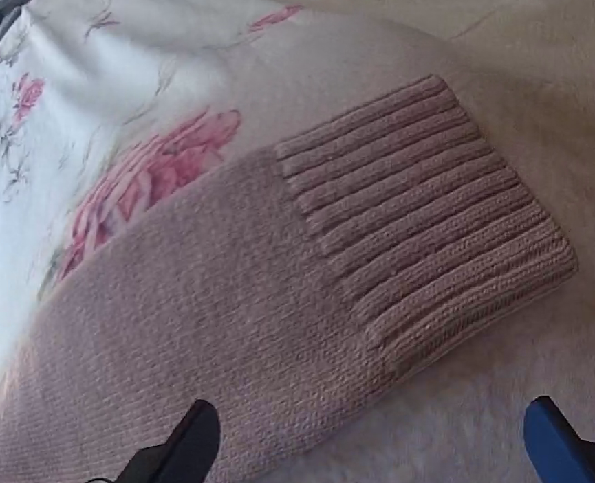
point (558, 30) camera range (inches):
11.8
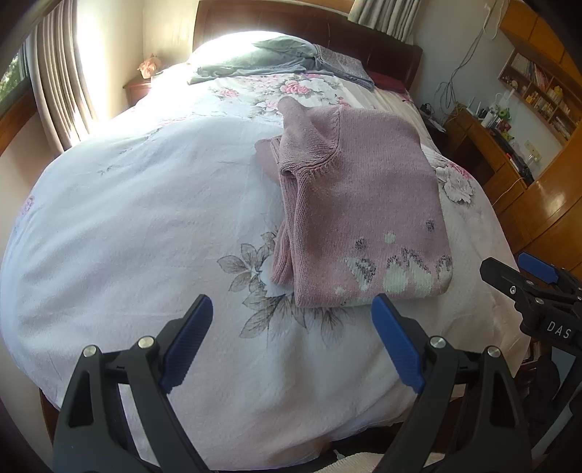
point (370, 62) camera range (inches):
50.1
